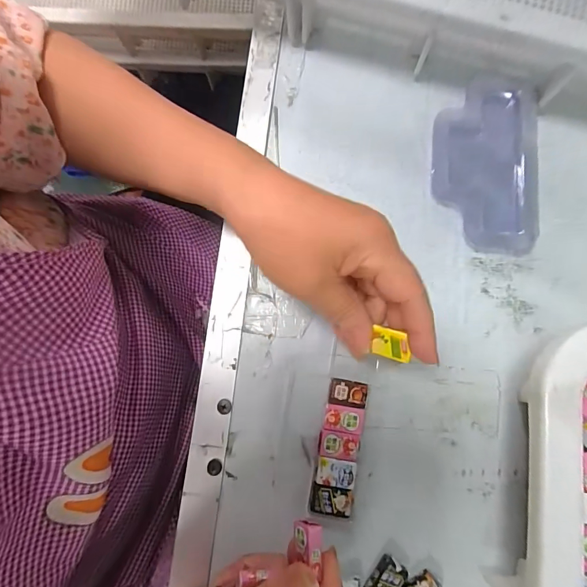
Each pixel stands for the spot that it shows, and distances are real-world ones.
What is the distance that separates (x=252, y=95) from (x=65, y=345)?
0.773ft

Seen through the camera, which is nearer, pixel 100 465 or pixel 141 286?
pixel 100 465

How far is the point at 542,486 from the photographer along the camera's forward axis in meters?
0.197

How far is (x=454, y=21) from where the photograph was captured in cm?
24.9

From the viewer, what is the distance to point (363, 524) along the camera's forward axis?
0.244 metres

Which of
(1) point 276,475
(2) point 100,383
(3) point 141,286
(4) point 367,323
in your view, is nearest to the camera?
(2) point 100,383

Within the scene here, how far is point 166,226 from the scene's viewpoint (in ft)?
1.088

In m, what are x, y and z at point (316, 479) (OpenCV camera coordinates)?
(0.015, 0.118, 0.242)

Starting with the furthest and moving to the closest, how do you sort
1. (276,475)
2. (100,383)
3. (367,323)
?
(276,475)
(367,323)
(100,383)

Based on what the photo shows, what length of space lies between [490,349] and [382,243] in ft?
0.454

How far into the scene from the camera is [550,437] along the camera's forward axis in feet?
0.643

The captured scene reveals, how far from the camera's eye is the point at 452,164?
11.57 inches

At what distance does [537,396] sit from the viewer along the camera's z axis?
0.654 feet

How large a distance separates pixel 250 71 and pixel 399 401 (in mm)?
281

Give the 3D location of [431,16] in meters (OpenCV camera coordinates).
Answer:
(0.091, -0.183, 0.251)

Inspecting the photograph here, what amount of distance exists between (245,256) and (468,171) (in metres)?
0.183

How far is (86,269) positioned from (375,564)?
246mm

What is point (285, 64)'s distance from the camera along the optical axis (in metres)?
0.312

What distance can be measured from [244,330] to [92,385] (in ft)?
0.359

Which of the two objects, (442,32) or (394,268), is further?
(442,32)

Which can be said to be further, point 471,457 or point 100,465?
point 471,457

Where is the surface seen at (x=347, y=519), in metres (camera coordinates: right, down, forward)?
(0.034, 0.142, 0.239)

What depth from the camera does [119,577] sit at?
281mm
